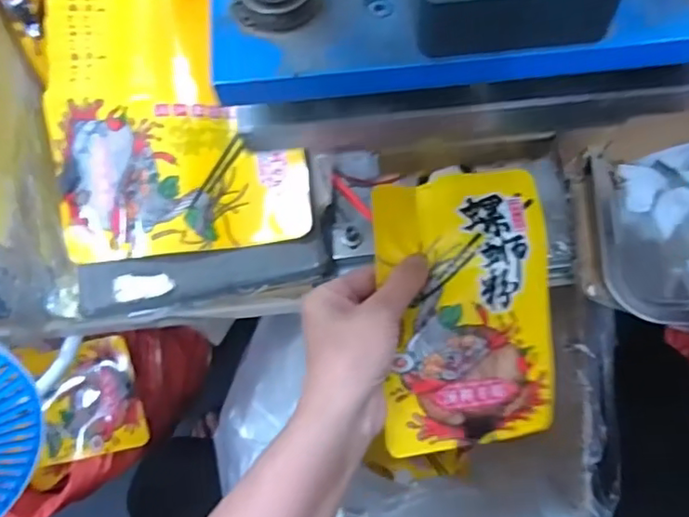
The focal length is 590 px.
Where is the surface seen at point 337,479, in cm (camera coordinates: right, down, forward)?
(-0.4, 11.8, 31.7)

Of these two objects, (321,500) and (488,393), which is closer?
(321,500)

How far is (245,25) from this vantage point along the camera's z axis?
0.782 ft

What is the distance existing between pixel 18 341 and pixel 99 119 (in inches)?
6.92

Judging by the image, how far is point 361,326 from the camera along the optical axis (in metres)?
0.332

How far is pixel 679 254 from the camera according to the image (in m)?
0.429

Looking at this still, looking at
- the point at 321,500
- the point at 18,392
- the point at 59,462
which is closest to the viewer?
the point at 321,500

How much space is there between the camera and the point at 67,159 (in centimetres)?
42.9

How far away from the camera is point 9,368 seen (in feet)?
1.313

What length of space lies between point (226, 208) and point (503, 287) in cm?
19.9

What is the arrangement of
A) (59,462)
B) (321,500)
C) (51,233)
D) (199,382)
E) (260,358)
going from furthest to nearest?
(199,382) → (59,462) → (260,358) → (51,233) → (321,500)

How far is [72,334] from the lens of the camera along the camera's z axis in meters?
0.481

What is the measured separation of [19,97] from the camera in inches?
18.47

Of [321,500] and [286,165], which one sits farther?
[286,165]

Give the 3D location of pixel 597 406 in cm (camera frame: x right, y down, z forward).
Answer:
(21.6, 12.7, 49.8)

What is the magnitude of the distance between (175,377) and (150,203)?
36.8 cm

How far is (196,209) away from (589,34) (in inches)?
11.05

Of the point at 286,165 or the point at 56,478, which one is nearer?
the point at 286,165

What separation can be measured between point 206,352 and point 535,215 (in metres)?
0.519

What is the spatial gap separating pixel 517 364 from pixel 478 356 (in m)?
0.030

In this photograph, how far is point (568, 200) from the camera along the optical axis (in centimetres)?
45.6

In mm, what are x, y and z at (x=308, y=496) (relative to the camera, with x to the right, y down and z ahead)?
(-18, 121, 304)

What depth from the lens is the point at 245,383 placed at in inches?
21.59
